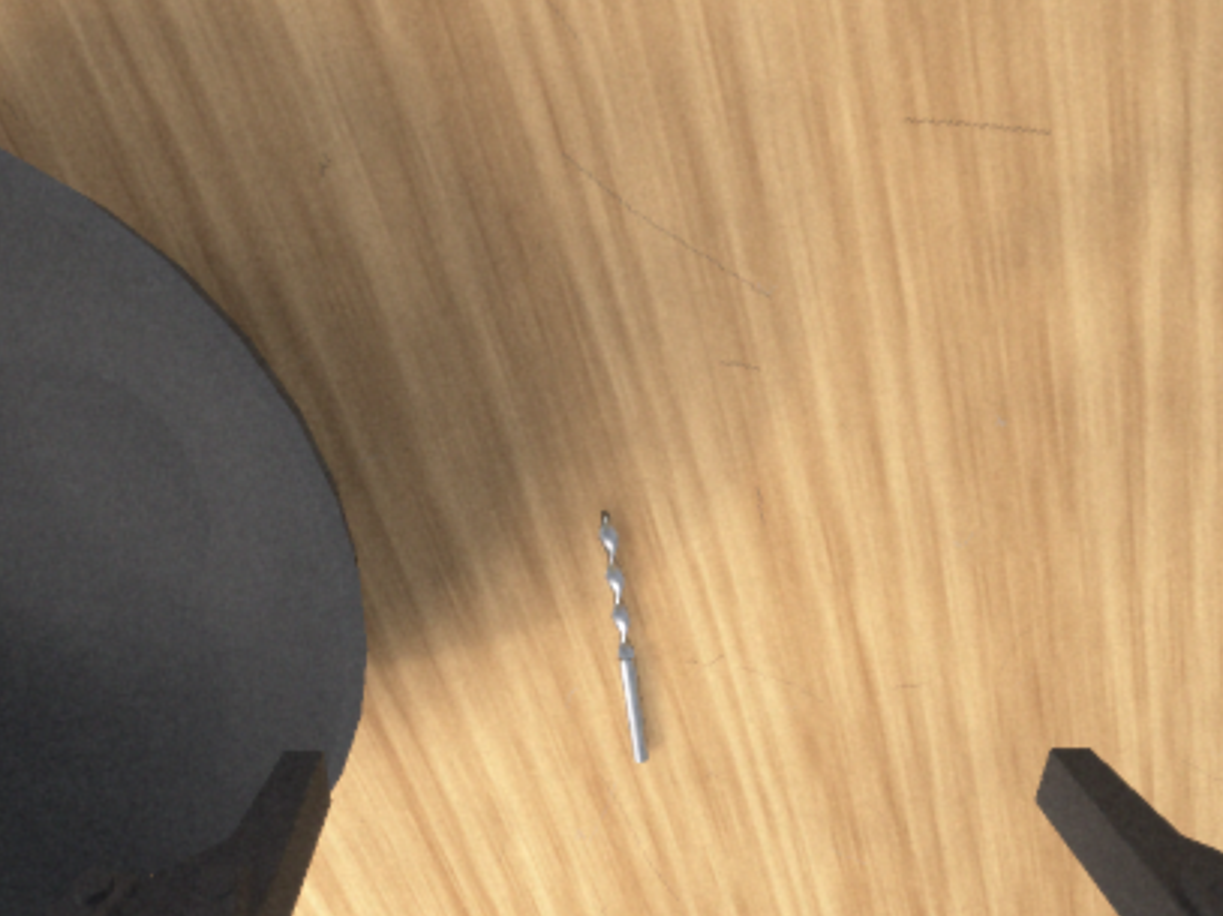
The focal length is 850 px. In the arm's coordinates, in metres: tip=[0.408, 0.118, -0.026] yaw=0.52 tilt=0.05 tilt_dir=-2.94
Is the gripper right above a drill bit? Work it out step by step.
Drill bit: at (626, 647)
Where the gripper would land: (657, 575)
Gap right in the picture ≈ -0.006 m
Gap up in the picture ≈ -0.017 m
Picture right, in the arm's axes = (cos(yaw), sin(yaw)) = (cos(0.52), sin(0.52)) = (0.868, 0.497)
Picture up, in the arm's axes = (-sin(yaw), cos(yaw)) = (-0.497, 0.868)
Move = gap right * picture right + gap up * picture up = -0.006 * (0.868, 0.497) + (-0.017) * (-0.497, 0.868) = (0.003, -0.018) m
New position = tip + move = (0.408, 0.118) + (0.003, -0.018) = (0.411, 0.100) m
Distance to move = sqrt(0.003^2 + (-0.018)^2) = 0.018 m
Lined up (within 0.02 m)? 0.018 < 0.02, so yes
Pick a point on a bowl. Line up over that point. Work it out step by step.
Bowl: at (25, 533)
Where the gripper would land: (657, 575)
Gap right in the picture ≈ -0.143 m
Gap up in the picture ≈ 0.009 m
Picture right, in the arm's axes = (cos(yaw), sin(yaw)) = (cos(0.52), sin(0.52)) = (0.868, 0.497)
Picture up, in the arm's axes = (-sin(yaw), cos(yaw)) = (-0.497, 0.868)
Move = gap right * picture right + gap up * picture up = -0.143 * (0.868, 0.497) + 0.009 * (-0.497, 0.868) = (-0.129, -0.063) m
New position = tip + move = (0.408, 0.118) + (-0.129, -0.063) = (0.279, 0.055) m
Distance to move = sqrt((-0.129)^2 + (-0.063)^2) = 0.144 m
Lined up already (within 0.02 m)? 0.144 >= 0.02, so no
